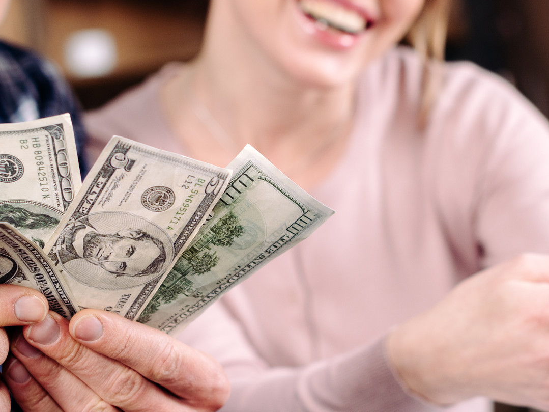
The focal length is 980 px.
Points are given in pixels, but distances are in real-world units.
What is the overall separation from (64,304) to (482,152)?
81 cm

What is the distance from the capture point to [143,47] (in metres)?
3.35

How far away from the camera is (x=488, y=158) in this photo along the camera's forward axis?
1.40 m

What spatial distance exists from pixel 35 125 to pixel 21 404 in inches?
10.1

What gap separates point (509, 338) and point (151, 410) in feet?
1.12

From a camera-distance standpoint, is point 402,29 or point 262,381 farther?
point 402,29

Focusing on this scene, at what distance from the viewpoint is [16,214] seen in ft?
2.46

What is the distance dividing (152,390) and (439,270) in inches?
27.5

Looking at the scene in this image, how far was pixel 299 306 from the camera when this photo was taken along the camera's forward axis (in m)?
1.41

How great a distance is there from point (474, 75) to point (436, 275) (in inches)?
13.3

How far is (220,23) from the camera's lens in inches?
59.5

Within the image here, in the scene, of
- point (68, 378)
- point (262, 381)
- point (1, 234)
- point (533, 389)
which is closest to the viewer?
point (1, 234)

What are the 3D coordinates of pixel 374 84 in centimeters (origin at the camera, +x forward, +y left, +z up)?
(160, -16, 20)

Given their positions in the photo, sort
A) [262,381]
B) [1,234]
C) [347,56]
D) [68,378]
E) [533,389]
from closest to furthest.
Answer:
1. [1,234]
2. [68,378]
3. [533,389]
4. [262,381]
5. [347,56]

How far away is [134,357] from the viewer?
0.79m

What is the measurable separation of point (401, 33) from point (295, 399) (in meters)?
0.65

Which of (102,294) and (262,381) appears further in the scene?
(262,381)

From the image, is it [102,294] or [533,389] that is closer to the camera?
[102,294]

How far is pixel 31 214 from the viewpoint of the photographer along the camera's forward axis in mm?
751

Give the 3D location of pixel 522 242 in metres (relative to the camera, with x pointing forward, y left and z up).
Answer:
(1.30, -0.33, -0.05)

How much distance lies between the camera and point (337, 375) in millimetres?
1071

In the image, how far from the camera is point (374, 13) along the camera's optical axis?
56.1 inches

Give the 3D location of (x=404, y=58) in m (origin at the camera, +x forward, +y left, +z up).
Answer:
(1.65, -0.22, 0.25)
